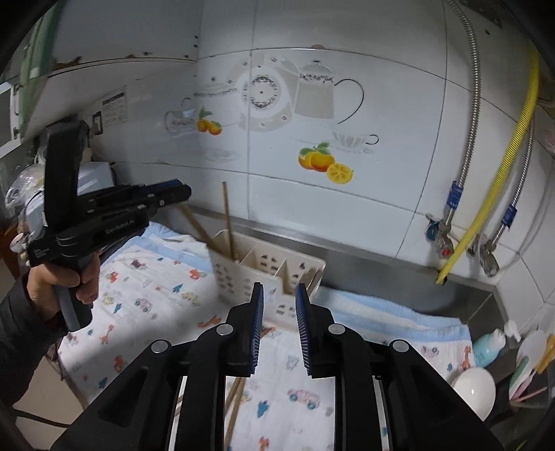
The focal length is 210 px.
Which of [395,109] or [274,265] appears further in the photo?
[274,265]

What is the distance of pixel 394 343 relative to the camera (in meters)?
0.06

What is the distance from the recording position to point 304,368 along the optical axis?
0.32 m

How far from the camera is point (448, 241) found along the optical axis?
0.27 m

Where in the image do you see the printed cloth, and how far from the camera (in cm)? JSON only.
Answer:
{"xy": [146, 295], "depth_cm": 41.0}

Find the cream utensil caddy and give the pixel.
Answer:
[267, 271]

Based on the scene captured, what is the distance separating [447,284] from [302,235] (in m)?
0.35

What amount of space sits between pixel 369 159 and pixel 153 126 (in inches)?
19.64

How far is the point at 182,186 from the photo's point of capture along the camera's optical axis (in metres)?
0.21

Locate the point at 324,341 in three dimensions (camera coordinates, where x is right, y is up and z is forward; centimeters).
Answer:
(1.8, -4.1, 7.5)

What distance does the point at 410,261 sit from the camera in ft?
1.25

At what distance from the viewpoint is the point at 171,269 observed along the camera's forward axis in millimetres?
485

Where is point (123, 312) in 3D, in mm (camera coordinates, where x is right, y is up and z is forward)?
(-338, -169, 361)

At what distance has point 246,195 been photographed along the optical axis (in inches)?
17.53

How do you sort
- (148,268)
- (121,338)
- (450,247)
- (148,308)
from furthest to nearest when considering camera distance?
(148,268)
(148,308)
(121,338)
(450,247)

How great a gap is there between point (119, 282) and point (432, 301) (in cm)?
76.3

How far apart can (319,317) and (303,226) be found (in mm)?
350

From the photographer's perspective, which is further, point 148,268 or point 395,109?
point 148,268

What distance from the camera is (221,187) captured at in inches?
17.96
